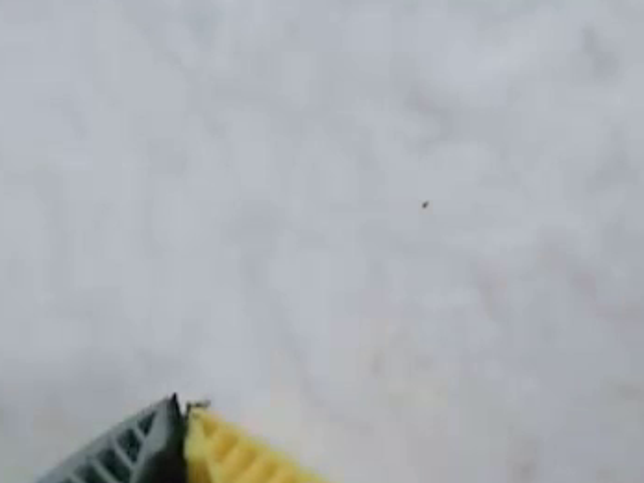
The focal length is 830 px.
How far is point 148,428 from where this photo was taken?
0.396 feet

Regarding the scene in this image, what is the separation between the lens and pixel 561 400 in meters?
0.139

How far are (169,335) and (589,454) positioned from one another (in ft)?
0.233

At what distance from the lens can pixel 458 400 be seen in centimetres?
13.9

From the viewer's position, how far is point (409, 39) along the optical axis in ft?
0.492

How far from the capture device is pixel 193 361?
0.139 metres

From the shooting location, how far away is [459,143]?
0.481 ft

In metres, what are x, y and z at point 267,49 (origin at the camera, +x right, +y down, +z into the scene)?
(-0.010, -0.034, 0.150)

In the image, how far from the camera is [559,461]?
0.449 feet

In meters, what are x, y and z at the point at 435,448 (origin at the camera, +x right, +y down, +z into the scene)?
(0.019, 0.034, 0.137)

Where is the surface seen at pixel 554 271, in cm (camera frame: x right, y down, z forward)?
(3.8, 0.5, 14.3)

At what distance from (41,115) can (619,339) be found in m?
0.106

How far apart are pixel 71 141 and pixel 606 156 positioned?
0.300ft

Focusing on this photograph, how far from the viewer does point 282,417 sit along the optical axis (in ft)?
0.450

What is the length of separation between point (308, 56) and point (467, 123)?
30 mm

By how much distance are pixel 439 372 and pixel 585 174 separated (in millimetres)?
41

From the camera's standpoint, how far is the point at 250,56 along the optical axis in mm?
150
